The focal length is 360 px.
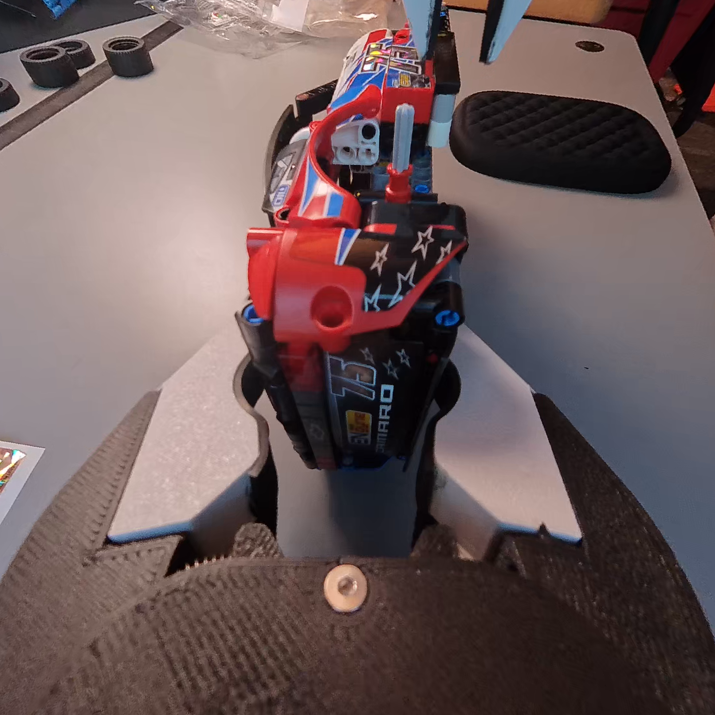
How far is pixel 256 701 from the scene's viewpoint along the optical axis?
0.137 feet

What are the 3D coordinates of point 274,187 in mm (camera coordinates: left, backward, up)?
(29, -119, 58)

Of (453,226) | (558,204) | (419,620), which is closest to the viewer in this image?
(419,620)

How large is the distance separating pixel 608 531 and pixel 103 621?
0.262ft

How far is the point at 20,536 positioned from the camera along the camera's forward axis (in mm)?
152

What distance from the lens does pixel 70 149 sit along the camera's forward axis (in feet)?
0.97

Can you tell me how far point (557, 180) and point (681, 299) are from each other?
0.431 feet

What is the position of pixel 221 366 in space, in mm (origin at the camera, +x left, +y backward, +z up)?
(38, -99, -2)

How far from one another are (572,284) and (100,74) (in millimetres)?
512

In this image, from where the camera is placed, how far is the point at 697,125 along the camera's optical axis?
1.87m

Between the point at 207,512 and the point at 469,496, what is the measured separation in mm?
48

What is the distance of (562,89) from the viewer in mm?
395

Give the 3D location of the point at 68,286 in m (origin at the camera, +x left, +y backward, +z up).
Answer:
(0.185, -0.222, 0.046)

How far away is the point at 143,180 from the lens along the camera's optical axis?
0.920 ft

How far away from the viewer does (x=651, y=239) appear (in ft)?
0.89

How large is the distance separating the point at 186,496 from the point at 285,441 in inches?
4.52

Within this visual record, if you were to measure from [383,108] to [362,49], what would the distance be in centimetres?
4.7

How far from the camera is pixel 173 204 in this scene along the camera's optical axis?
267mm

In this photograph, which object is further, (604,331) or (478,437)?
(604,331)

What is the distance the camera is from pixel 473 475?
0.236 ft

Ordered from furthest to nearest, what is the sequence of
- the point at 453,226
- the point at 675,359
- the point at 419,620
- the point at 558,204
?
the point at 558,204 → the point at 675,359 → the point at 453,226 → the point at 419,620

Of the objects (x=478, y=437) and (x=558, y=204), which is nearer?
(x=478, y=437)

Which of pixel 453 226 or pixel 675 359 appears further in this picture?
pixel 675 359
